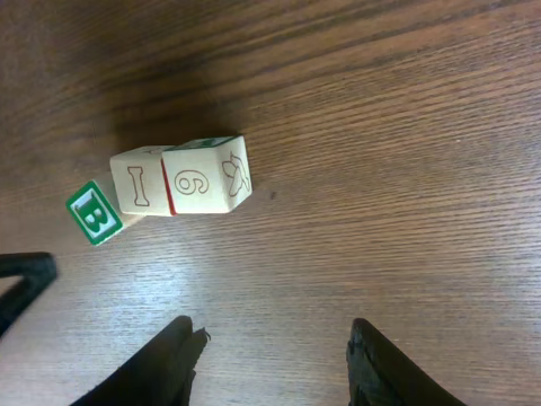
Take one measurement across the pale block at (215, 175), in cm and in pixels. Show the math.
Real span: about 3.8 cm
Edge pixels: (168, 183), (248, 170)
Apparent span = sqrt((248 - 168)^2 + (183 - 170)^2) = 81 px
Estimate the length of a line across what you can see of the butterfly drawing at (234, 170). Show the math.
Real span: about 1.8 cm
Edge pixels: (230, 153), (239, 189)
Apparent span = sqrt((239 - 230)^2 + (189 - 153)^2) = 37 px
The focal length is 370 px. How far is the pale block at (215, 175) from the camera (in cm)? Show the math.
Distance = focal length * real span / apparent span = 370 * 3.8 / 81 = 17.4 cm
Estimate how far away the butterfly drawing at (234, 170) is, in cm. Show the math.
Distance = focal length * real span / apparent span = 370 * 1.8 / 37 = 18.0 cm
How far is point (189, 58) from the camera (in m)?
0.178
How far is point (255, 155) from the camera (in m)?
0.184
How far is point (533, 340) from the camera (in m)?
0.168
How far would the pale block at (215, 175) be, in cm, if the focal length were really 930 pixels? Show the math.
Distance = focal length * real span / apparent span = 930 * 3.8 / 81 = 43.6 cm
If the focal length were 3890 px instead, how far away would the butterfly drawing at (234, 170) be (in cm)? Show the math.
Distance = focal length * real span / apparent span = 3890 * 1.8 / 37 = 189.2 cm
